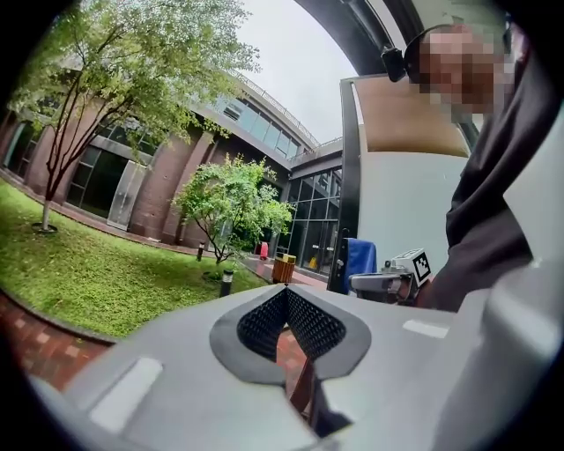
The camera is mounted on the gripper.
nearer of the surface at x=185, y=194 and the door at pixel x=400, y=207 = The door at pixel x=400, y=207
nearer of the surface at x=275, y=141 and the surface at x=391, y=223 = The surface at x=391, y=223
nearer of the cloth at pixel x=359, y=262 and the surface at x=392, y=177 = The cloth at pixel x=359, y=262
